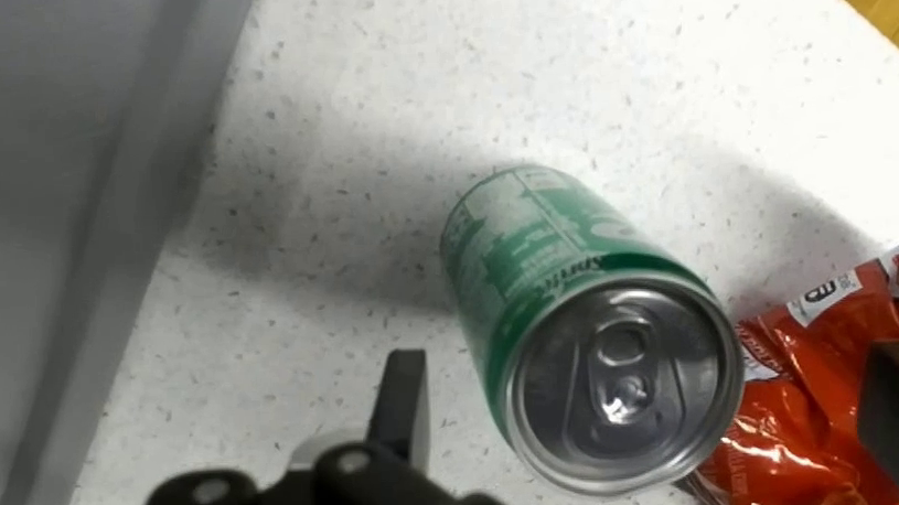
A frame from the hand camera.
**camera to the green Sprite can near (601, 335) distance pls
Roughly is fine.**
0.17 m

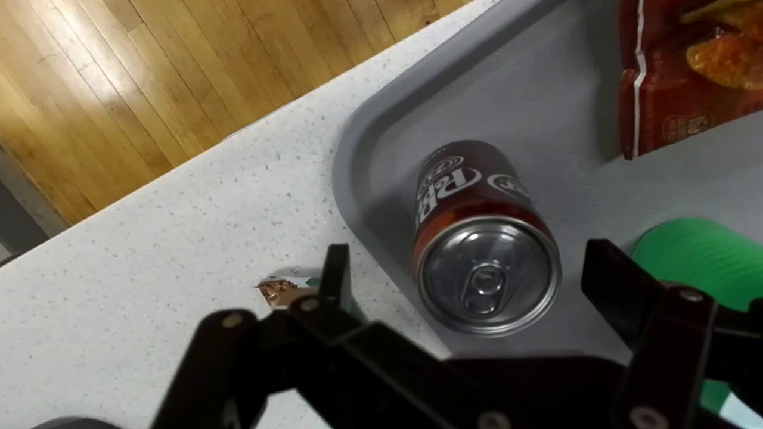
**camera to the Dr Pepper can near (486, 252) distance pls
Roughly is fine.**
0.16 m

